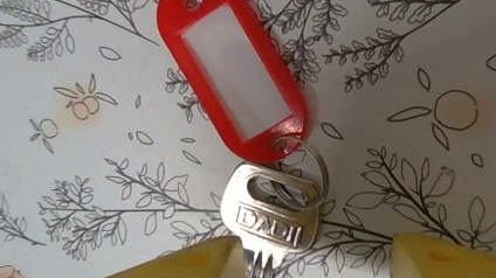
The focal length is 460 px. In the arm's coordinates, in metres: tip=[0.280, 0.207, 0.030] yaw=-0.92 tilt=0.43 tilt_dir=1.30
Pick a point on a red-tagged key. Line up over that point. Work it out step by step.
Red-tagged key: pixel (268, 216)
Spot straight below the gripper: (334, 224)
Error right in the image ~ -0.017 m
Error up in the image ~ 0.001 m
Image right, in the arm's axes = (cos(yaw), sin(yaw)) = (cos(-0.92), sin(-0.92)) = (0.606, -0.796)
Image up, in the arm's axes = (-sin(yaw), cos(yaw)) = (0.796, 0.606)
Move = error right * image right + error up * image up = -0.017 * (0.606, -0.796) + 0.001 * (0.796, 0.606) = (-0.010, 0.014) m
Goal = tip + move = (0.280, 0.207) + (-0.010, 0.014) = (0.270, 0.221) m
Distance to move = sqrt((-0.010)**2 + 0.014**2) = 0.017 m
Lined up before the move (within 0.02 m)? 0.017 < 0.02, so yes
